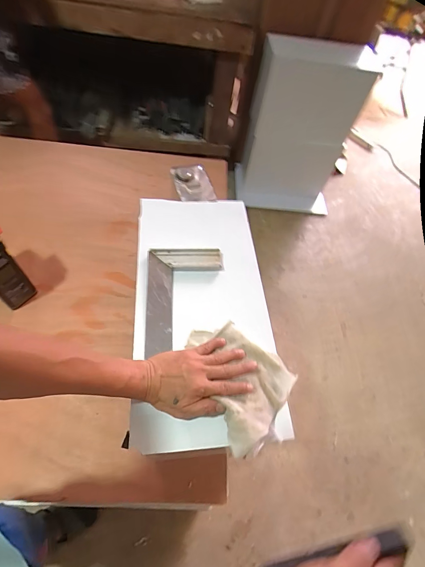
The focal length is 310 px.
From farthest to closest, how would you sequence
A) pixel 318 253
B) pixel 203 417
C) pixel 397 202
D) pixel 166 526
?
pixel 397 202 > pixel 318 253 > pixel 166 526 > pixel 203 417

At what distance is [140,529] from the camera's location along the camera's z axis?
39.09 inches

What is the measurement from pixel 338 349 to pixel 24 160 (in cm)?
153.2

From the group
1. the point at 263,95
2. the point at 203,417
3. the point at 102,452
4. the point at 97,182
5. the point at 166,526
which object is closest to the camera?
the point at 203,417

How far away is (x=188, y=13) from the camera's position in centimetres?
105.4

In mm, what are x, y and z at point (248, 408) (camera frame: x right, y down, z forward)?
(52, 179, 441)

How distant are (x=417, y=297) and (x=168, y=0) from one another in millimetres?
1590

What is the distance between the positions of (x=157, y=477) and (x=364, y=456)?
0.863 metres

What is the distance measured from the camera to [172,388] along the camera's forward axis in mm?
422

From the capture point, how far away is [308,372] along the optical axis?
49.81 inches

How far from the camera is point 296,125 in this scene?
58.06 inches

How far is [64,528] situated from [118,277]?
0.782 metres

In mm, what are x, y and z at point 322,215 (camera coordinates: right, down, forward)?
(608, -377, 1696)

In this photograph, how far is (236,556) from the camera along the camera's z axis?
979 millimetres

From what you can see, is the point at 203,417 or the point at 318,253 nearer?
the point at 203,417

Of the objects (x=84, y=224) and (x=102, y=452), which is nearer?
(x=102, y=452)

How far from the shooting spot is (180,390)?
42.3cm

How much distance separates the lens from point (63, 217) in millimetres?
1086

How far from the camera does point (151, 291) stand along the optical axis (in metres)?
0.555

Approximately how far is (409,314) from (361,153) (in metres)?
1.028

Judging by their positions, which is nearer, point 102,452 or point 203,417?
point 203,417

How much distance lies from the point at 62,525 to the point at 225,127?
1.805 meters

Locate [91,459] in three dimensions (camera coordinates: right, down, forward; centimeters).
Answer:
(-28.4, 41.2, 72.0)
